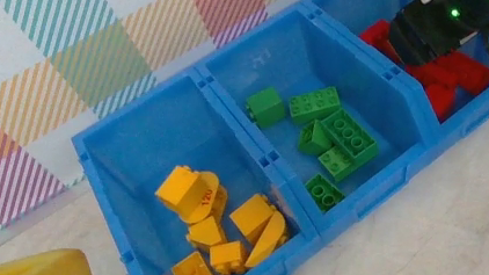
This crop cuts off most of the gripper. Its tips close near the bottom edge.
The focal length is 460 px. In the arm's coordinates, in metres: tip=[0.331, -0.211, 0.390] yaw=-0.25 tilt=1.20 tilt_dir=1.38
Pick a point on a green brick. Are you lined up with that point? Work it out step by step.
Green brick: pixel (314, 143)
Going straight down, the gripper lands: below the image
Offset right in the image ~ -0.053 m
Offset up in the image ~ 0.286 m
Image right, in the arm's axes = (cos(yaw), sin(yaw)) = (cos(-0.25), sin(-0.25)) = (0.969, -0.247)
Image up, in the arm's axes = (-sin(yaw), cos(yaw)) = (0.247, 0.969)
Move = offset right * image right + offset up * image up = -0.053 * (0.969, -0.247) + 0.286 * (0.247, 0.969) = (0.019, 0.290) m
New position = tip + move = (0.331, -0.211) + (0.019, 0.290) = (0.350, 0.079) m
Distance to move = sqrt(0.019**2 + 0.290**2) = 0.291 m
Lined up (within 0.02 m)? 0.291 >= 0.02, so no
